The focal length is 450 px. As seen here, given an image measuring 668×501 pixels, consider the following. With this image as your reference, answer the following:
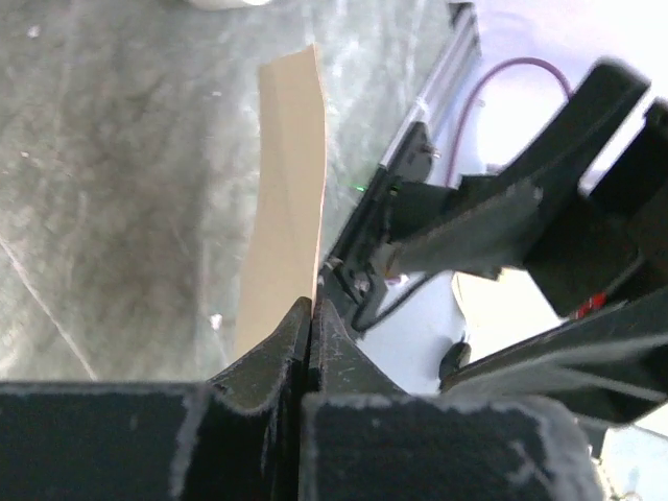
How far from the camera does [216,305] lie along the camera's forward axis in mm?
293

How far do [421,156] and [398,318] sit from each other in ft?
0.658

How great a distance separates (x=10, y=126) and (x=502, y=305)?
0.819 meters

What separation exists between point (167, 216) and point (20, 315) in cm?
8.4

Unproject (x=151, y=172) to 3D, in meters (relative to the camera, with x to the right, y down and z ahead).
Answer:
(-0.095, -0.040, 0.234)

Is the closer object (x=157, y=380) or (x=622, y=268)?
(x=622, y=268)

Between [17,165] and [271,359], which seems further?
[17,165]

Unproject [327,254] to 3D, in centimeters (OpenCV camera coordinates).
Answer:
(-0.6, 0.3, 39.4)

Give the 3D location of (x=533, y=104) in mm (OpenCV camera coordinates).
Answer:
(276, -201, 620)

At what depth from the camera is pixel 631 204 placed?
0.189 meters

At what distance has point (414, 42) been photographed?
1.479 feet

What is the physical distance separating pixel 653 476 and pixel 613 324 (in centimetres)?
275.5

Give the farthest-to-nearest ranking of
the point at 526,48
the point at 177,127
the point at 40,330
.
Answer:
the point at 526,48
the point at 177,127
the point at 40,330

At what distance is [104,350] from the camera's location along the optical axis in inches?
9.14

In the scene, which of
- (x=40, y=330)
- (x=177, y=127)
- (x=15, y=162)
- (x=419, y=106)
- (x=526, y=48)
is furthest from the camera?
(x=526, y=48)

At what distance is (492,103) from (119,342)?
598mm

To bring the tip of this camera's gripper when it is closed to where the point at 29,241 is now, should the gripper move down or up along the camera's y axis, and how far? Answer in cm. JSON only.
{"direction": "up", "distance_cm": 2.2}

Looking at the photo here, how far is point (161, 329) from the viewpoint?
0.260 metres

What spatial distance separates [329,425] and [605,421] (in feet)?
0.592

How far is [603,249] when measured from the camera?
0.625 feet

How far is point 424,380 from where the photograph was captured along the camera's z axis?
0.706 meters

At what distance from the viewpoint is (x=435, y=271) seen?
0.206 m

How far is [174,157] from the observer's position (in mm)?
244

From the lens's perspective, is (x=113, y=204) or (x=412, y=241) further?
(x=113, y=204)

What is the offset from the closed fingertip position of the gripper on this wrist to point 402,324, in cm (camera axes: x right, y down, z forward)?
(9.3, 7.5, 42.6)

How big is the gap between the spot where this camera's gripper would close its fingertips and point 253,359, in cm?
5.8

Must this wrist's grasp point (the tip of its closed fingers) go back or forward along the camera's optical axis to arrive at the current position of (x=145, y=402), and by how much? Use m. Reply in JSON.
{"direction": "back", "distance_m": 0.116}
